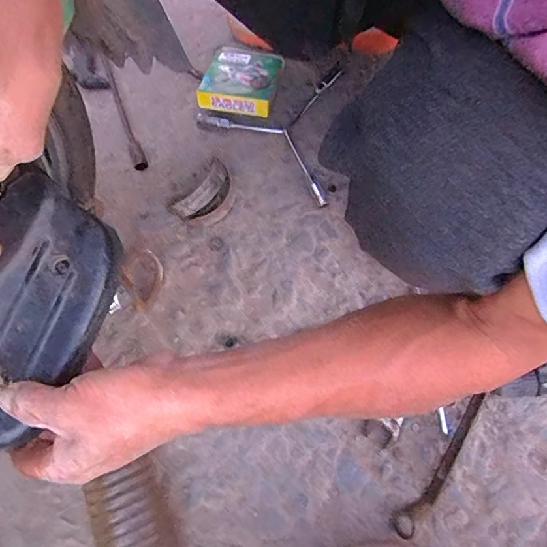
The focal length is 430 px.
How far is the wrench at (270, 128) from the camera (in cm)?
64.3
